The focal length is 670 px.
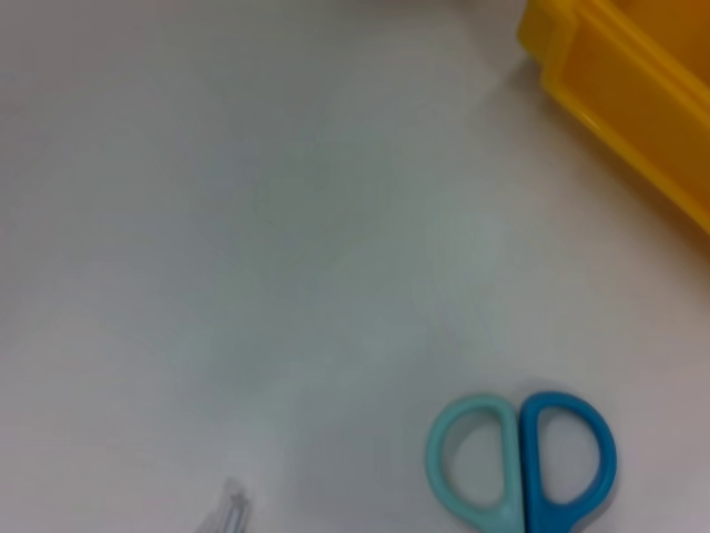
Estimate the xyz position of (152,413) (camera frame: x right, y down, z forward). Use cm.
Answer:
(-6.2, 4.3, 19.9)

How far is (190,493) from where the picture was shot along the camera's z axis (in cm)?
19.4

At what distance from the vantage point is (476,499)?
0.629ft

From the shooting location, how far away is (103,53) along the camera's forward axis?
0.221m

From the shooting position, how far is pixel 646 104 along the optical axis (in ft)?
0.531

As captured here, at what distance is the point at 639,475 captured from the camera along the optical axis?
0.191 metres

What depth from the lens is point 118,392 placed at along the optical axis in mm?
200

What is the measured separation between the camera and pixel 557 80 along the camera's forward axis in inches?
7.06

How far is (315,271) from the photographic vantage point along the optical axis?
0.671 ft

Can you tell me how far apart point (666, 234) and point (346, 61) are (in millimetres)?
112

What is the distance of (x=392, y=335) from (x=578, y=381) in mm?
56

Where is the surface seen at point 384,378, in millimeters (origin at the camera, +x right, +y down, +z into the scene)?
(6, 33, 198)

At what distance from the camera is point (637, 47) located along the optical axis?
0.501 feet

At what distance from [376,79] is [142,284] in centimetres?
9.7

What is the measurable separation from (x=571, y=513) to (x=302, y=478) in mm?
76

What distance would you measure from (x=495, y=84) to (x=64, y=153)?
0.452ft

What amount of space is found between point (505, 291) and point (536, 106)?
6.0cm

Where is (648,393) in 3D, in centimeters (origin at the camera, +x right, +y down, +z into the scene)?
(8.2, 3.6, 19.5)
